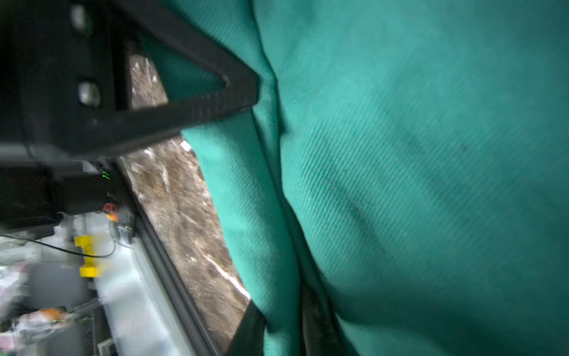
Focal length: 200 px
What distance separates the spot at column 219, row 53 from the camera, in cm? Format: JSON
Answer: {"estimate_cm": 7.1}
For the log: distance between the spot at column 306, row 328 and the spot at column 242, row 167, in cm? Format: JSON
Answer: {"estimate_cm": 5.9}
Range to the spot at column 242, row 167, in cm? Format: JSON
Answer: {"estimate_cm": 8.0}
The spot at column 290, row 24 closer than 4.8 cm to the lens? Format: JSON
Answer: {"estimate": false}
